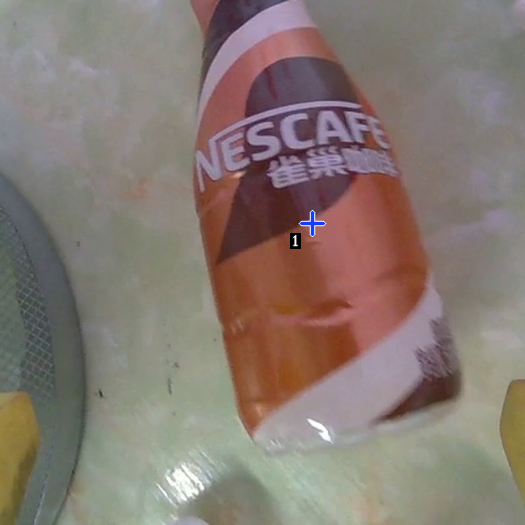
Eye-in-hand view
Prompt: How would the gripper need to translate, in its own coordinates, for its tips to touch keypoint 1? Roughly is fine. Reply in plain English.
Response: Reaching keypoint 1 means the fingers travel 10 mm to the right, 21 mm up and 34 mm forward.

